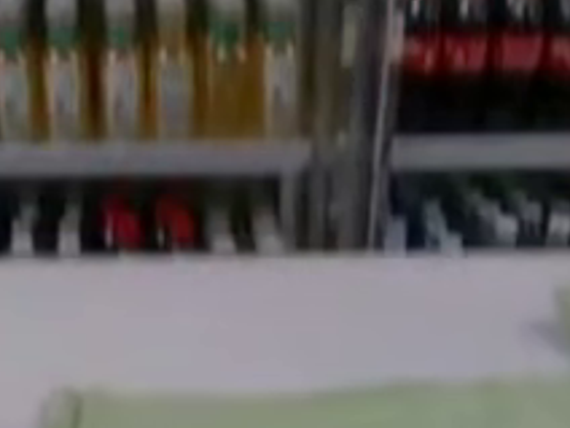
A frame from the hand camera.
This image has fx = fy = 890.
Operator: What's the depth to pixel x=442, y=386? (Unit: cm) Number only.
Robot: 57.2
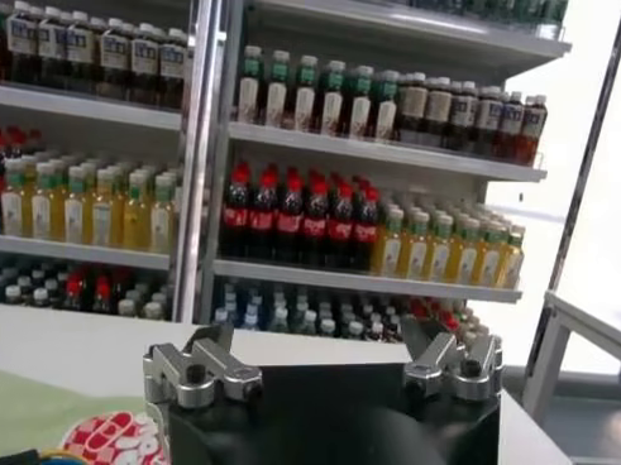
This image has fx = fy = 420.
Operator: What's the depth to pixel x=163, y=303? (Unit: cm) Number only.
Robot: 117.1
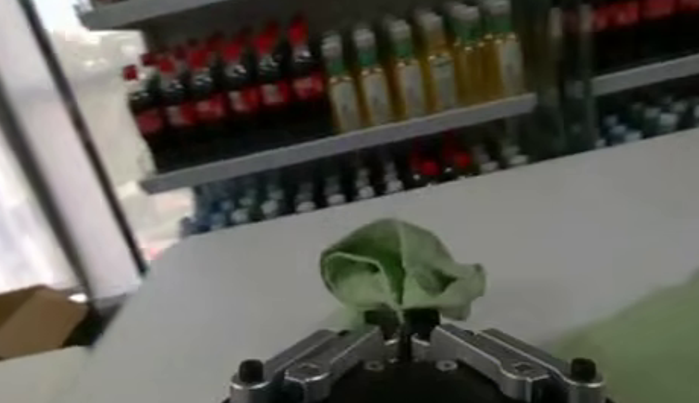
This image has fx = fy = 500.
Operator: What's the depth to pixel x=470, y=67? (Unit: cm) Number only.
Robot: 106.7
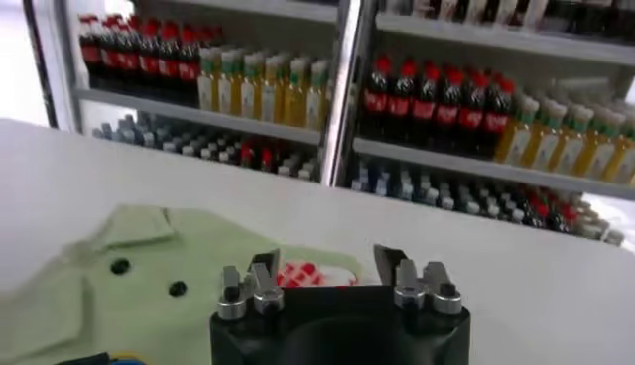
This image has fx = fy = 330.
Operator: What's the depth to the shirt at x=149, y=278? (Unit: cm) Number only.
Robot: 28.8
